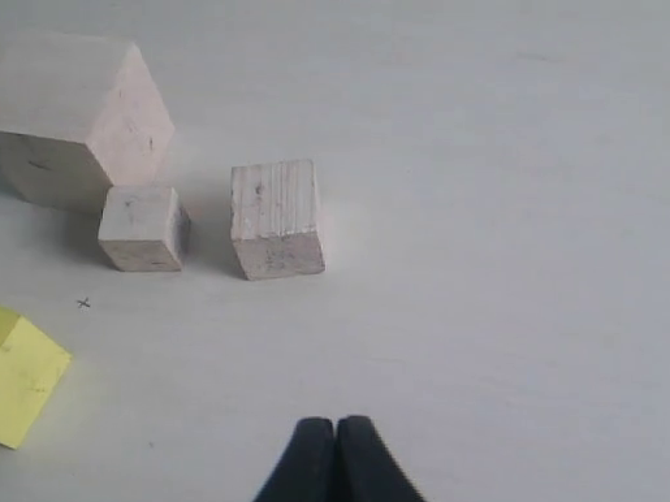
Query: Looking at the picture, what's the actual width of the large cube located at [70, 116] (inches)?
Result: about 4.4 in
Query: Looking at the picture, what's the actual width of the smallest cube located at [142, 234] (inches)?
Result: about 2.1 in
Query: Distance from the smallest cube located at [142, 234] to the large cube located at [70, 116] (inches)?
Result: about 3.0 in
